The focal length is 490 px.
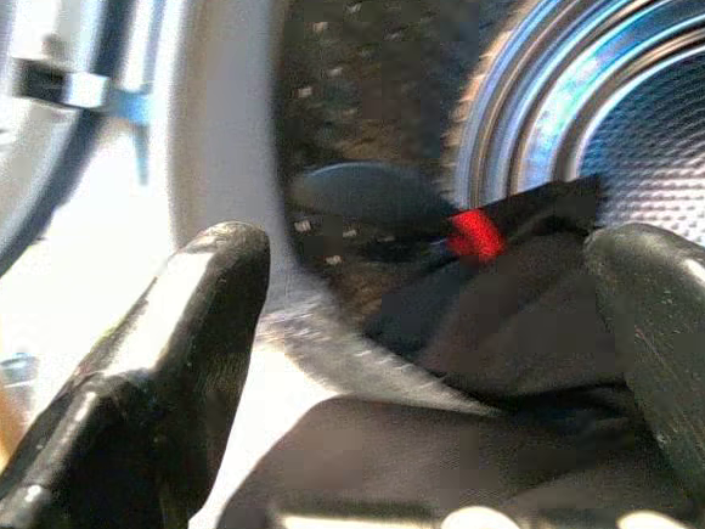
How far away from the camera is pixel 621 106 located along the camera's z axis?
1.895 ft

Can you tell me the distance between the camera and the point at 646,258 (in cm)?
8.1

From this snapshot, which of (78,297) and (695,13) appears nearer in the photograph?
(78,297)

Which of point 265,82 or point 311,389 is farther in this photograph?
point 265,82

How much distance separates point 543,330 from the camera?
0.742 feet

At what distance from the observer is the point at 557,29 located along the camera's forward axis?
582 millimetres

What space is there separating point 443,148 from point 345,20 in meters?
0.30

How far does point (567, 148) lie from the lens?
2.011ft

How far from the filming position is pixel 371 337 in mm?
287

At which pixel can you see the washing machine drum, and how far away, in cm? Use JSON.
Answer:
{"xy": [653, 97], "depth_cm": 55.7}

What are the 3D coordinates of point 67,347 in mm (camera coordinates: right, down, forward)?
(-145, 42, 253)

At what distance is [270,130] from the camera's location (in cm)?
31.8

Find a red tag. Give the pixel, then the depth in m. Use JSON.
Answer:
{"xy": [474, 232], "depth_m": 0.350}

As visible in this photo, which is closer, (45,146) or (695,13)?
(45,146)

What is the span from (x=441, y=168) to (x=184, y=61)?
0.46m

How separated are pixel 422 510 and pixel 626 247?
6.0cm

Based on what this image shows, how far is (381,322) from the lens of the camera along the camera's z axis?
0.969 ft

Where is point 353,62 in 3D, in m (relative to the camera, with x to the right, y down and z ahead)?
(0.001, -0.185, 0.444)

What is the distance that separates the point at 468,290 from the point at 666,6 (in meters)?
0.50
